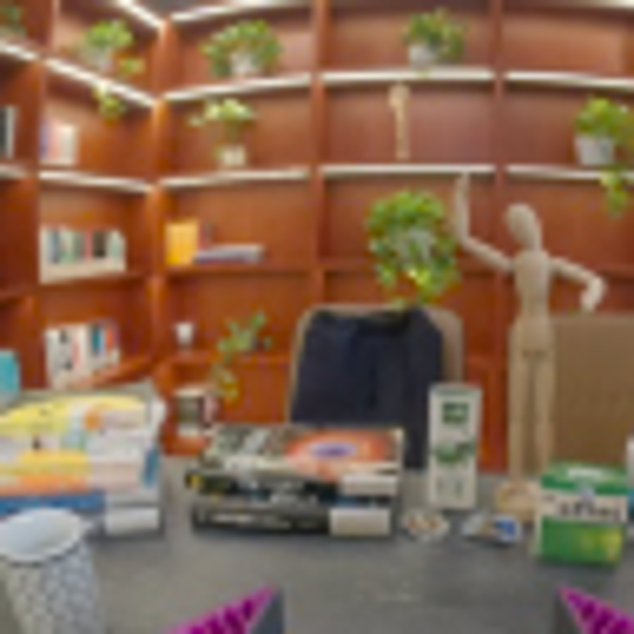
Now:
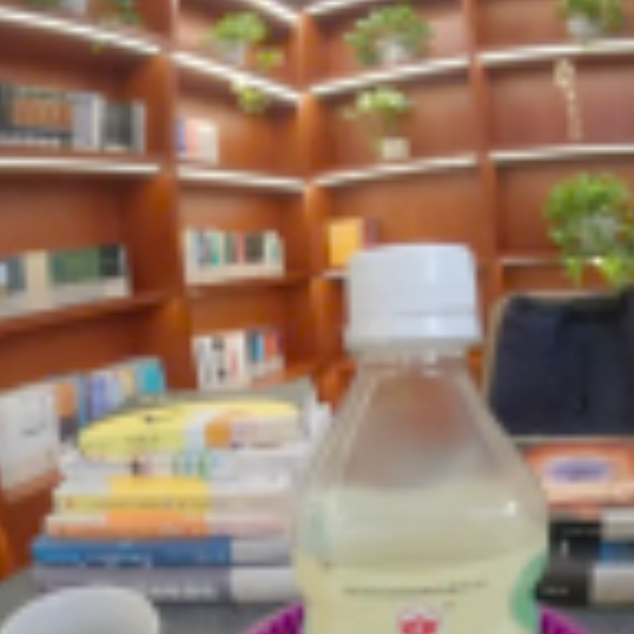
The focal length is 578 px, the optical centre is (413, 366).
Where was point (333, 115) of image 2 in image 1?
[182, 121]
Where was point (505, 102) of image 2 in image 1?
[340, 119]
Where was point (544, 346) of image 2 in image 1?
[341, 353]
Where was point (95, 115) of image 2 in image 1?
out of view
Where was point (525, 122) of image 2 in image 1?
[357, 139]
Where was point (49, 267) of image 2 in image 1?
out of view
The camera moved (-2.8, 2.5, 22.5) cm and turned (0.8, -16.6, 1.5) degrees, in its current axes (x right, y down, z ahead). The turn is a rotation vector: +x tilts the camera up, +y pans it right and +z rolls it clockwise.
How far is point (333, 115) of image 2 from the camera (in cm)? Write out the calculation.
Match in image 1: (182, 121)
Lens distortion: too large to triangulate
Estimated depth: about 258.0 cm
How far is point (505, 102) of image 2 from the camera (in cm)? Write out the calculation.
Match in image 1: (340, 119)
Lens distortion: too large to triangulate
Estimated depth: about 227.6 cm
